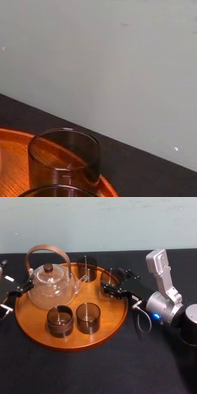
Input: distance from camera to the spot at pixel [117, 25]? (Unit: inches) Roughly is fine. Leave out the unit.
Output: 15
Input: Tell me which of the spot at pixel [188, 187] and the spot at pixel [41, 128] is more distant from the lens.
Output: spot at pixel [41, 128]
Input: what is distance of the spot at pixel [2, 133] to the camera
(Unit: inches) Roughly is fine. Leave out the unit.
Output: 15
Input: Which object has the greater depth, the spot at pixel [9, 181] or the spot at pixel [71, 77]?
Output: spot at pixel [71, 77]
